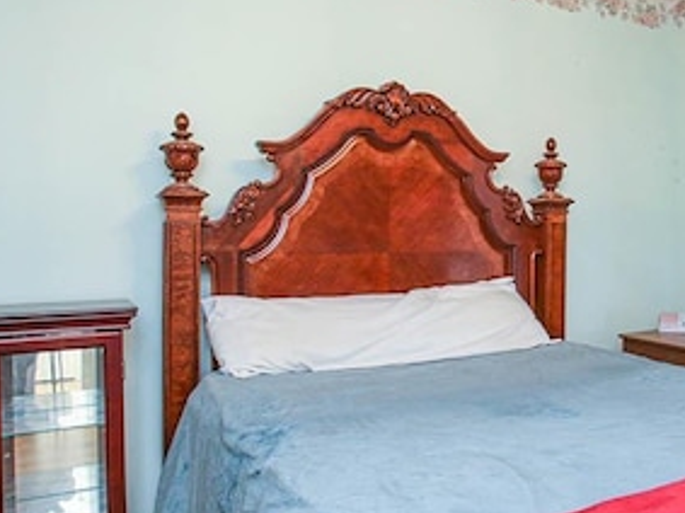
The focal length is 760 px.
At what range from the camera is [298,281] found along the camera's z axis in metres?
3.06

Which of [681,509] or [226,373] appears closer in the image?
[681,509]

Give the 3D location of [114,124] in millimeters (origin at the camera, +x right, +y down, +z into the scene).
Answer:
(-771, -468, 2949)

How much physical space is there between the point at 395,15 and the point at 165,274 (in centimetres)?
143

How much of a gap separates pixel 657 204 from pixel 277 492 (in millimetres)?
2917

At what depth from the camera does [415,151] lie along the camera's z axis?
321 centimetres

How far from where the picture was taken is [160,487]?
2525 mm

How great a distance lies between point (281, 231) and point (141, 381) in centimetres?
74

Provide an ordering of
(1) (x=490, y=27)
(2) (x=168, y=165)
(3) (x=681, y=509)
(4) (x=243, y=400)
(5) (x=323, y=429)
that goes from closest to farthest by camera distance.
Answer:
(3) (x=681, y=509)
(5) (x=323, y=429)
(4) (x=243, y=400)
(2) (x=168, y=165)
(1) (x=490, y=27)

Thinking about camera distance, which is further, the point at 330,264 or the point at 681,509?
the point at 330,264

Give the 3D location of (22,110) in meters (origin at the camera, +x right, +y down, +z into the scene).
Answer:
(-1.03, -0.49, 2.87)

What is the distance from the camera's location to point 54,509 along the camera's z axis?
104 inches

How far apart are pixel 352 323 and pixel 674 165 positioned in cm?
209

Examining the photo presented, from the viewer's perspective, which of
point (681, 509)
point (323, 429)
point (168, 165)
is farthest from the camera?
point (168, 165)

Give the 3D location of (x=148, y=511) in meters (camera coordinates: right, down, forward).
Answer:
(-0.68, 0.94, 3.04)

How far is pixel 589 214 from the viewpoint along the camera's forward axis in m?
3.65

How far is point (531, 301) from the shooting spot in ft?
11.1

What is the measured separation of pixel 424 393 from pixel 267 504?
0.78m

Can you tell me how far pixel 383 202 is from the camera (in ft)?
10.4

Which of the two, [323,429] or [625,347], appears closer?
[323,429]

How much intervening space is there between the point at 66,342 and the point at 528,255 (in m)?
1.87

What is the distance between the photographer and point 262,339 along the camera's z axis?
2724 millimetres

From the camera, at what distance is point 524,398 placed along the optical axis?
2172mm
